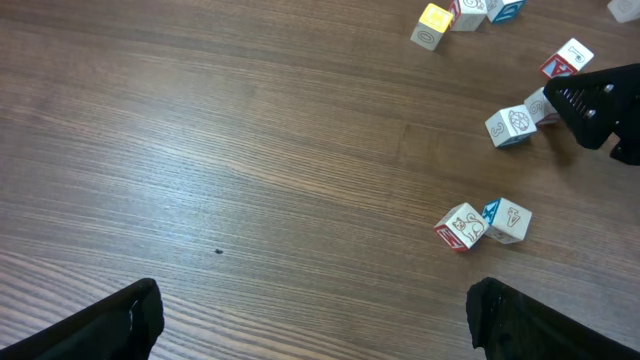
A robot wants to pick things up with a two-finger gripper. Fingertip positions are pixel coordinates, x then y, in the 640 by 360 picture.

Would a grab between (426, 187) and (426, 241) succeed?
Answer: No

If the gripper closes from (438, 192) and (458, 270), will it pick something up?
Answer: Yes

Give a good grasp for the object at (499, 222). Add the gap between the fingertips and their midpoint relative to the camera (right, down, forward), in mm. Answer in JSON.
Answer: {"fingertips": [[429, 212], [517, 244]], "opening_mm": 88, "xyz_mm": [146, 45, 309]}

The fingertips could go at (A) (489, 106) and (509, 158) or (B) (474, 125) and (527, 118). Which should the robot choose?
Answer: A

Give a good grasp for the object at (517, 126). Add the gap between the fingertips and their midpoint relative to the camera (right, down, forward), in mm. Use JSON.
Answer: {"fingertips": [[488, 102], [514, 161]], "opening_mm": 69, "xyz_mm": [189, -52, 338]}

